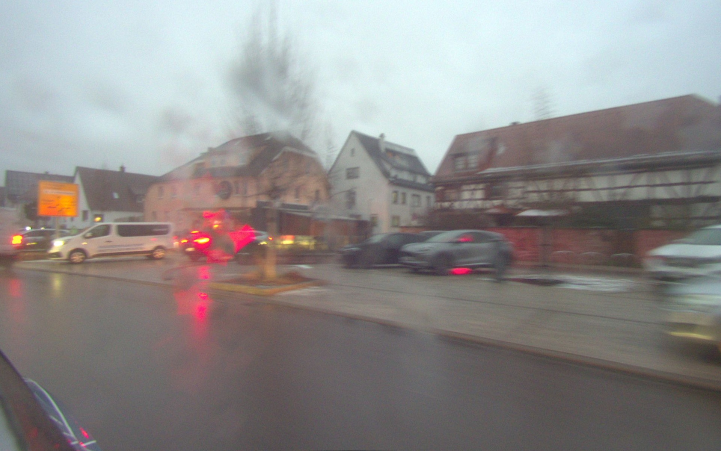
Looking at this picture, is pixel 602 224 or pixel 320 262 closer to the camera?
pixel 320 262

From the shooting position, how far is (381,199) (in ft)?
140

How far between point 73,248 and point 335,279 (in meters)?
13.7

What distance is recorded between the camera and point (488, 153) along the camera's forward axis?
104 feet

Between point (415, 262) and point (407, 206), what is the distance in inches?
1339

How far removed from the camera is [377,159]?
45.2 meters

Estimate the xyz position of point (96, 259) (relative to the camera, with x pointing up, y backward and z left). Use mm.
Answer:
(-1664, -18088, 12485)

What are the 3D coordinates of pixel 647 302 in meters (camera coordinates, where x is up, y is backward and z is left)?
(-1.62, -7.99, -6.24)

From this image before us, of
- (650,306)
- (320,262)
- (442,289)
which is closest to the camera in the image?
(650,306)

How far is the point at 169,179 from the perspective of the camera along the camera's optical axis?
40.5 metres

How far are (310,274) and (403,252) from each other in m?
3.29

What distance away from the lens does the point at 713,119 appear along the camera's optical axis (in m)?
22.4

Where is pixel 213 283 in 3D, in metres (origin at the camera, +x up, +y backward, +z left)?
(-1.70, -10.96, 4.14)

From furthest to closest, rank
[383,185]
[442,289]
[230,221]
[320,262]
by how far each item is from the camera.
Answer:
[383,185]
[230,221]
[320,262]
[442,289]

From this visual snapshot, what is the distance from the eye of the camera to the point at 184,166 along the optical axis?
1654 inches

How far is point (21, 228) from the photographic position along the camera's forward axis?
1462 cm

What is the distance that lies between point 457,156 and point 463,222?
35.4 ft

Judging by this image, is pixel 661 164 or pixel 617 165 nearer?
pixel 661 164

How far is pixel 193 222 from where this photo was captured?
37.2 m

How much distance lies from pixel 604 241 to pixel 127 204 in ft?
170

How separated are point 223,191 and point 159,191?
34.2ft

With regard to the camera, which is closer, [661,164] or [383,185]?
[661,164]

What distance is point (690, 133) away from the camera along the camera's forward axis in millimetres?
22544
